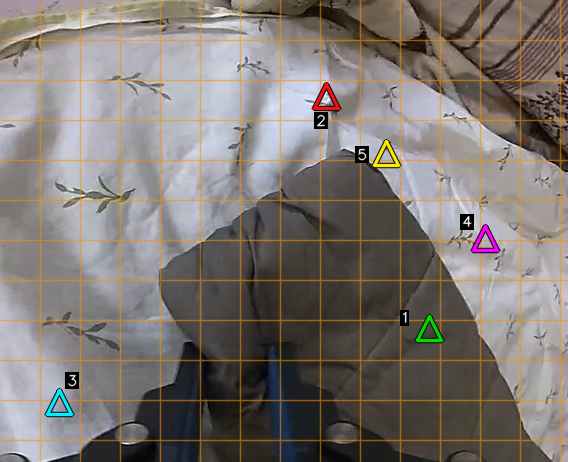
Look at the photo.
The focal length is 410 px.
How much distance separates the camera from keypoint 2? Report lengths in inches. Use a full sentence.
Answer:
The distance from the camera to keypoint 2 is 7.8 inches.
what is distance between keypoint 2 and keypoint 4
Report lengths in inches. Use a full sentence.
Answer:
The vector from keypoint 2 to keypoint 4 has a length of 5.0 inches.
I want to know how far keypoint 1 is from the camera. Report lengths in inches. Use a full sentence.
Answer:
The distance between the lens and keypoint 1 is 5.2 inches.
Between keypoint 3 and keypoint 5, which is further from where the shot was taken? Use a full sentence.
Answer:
Between keypoint 5 and keypoint 3, the more distant from the lens is keypoint 5.
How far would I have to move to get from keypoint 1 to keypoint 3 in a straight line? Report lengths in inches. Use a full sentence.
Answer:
Keypoint 1 and keypoint 3 are 4.6 inches apart.
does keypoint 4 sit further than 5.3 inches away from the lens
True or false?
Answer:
True
